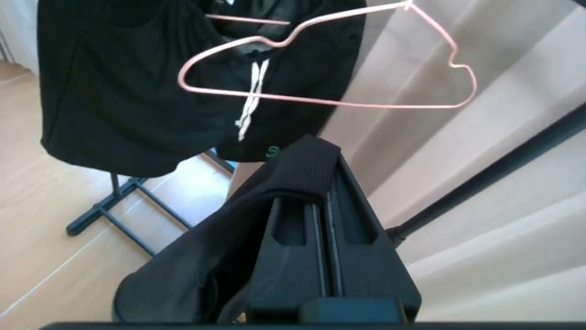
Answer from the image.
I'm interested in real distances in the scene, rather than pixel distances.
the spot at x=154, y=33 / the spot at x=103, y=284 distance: 94.9 centimetres
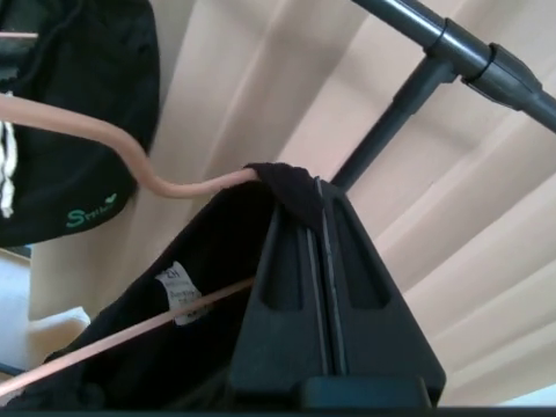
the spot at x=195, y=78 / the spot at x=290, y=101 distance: 15.9 centimetres
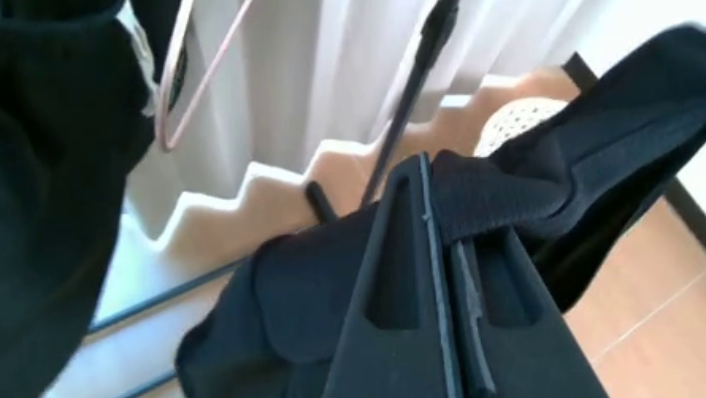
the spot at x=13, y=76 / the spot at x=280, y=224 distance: 102.0 centimetres
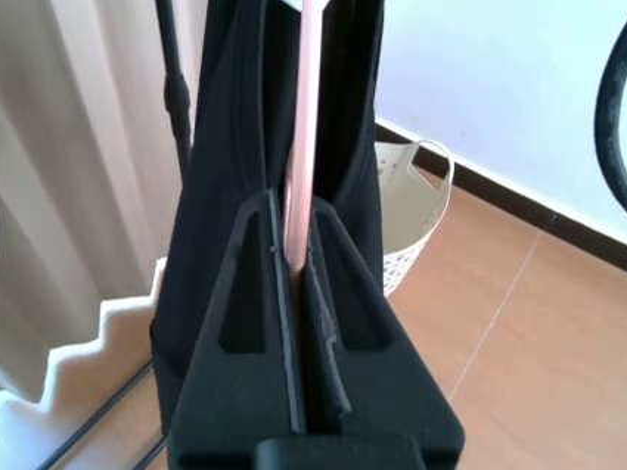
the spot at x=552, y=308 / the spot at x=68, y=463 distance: 133.5 centimetres
